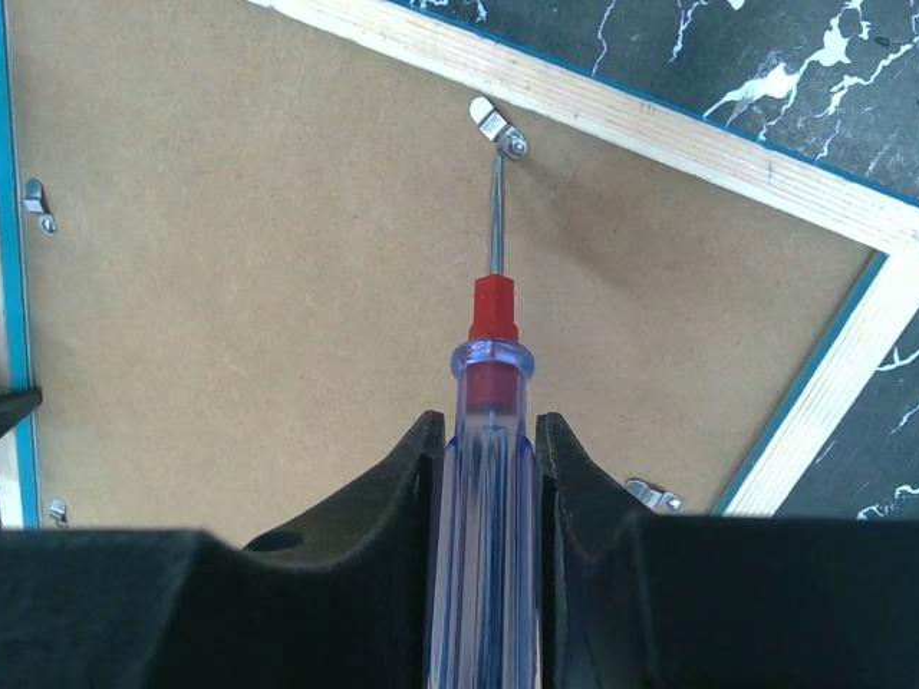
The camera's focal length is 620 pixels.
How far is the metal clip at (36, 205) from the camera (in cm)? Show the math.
True size: about 2.2 cm
Edge pixels: (28, 181), (47, 235)
Size in pixels = sqrt((47 - 28)^2 + (235 - 181)^2) = 57 px
Depth = focal length * true size / size in pixels = 620 * 2.2 / 57 = 23.9 cm
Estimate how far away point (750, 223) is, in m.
0.189
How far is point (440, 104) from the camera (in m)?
0.198
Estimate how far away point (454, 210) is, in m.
0.211
